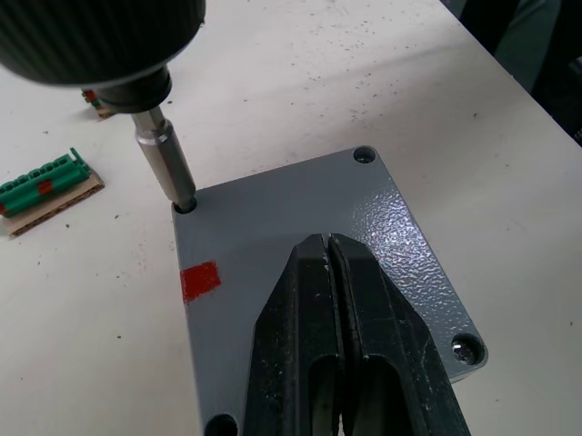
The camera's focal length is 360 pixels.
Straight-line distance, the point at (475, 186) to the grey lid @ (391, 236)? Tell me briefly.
98 millimetres or so.
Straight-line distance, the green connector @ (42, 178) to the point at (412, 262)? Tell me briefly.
187 millimetres or so.
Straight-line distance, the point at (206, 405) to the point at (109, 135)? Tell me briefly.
193 millimetres or so.
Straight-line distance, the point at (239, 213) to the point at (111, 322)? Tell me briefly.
88 millimetres or so.
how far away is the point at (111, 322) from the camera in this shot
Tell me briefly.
Around 154 millimetres.
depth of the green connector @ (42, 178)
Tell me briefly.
Depth: 184 millimetres.
